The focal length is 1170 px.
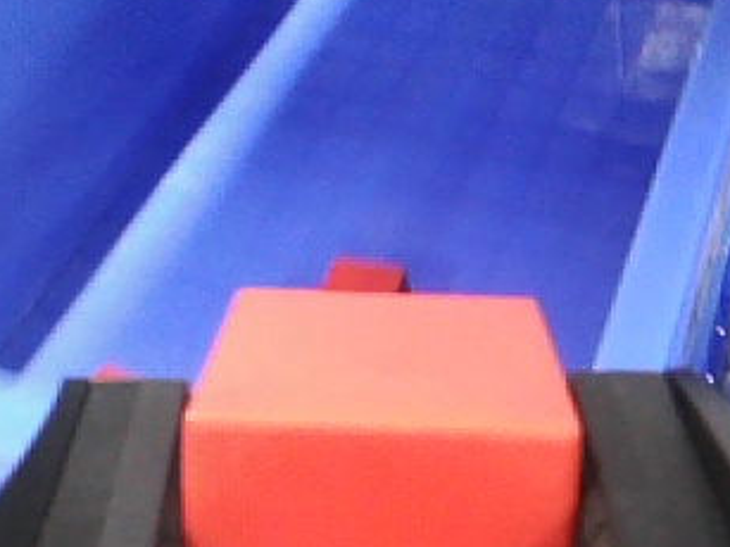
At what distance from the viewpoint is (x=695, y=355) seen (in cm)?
35.8

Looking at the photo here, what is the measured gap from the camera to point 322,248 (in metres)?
0.590

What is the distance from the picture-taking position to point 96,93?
0.611 meters

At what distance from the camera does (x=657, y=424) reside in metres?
0.104

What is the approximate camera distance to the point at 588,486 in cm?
10.1

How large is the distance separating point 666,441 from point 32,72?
51.1 centimetres

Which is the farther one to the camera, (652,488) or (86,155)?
(86,155)

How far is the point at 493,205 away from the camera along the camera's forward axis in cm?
58.8

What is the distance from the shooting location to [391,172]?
61.9 centimetres

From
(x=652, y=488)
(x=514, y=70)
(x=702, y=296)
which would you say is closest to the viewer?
(x=652, y=488)

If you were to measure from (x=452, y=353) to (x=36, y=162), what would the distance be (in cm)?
50.3

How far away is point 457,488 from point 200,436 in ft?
0.072

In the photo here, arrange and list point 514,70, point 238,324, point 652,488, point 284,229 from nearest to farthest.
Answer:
point 652,488, point 238,324, point 284,229, point 514,70

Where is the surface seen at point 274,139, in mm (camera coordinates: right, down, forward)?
(-51, -75, 654)

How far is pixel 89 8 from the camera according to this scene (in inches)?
23.29

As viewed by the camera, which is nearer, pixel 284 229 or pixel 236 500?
pixel 236 500

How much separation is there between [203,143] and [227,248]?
0.282ft

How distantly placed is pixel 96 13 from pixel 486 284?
243 millimetres

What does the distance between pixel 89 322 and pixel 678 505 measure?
51.6 cm

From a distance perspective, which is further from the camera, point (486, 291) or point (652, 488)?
point (486, 291)

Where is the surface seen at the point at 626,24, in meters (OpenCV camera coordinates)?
(0.150, -0.142, 0.662)

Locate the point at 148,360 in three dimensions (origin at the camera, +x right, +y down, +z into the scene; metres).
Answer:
(-0.101, 0.040, 0.561)

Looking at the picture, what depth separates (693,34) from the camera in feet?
2.116
